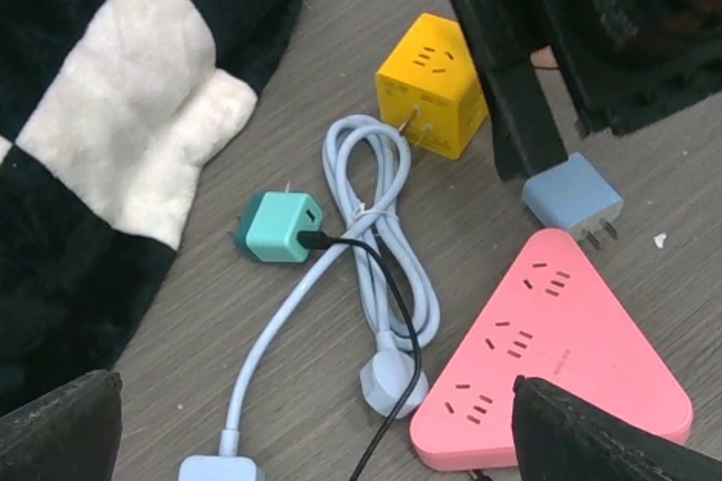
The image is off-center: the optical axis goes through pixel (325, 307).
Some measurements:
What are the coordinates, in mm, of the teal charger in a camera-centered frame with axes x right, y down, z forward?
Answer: [-30, -50, 409]
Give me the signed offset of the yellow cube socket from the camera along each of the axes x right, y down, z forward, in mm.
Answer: [65, -135, 401]
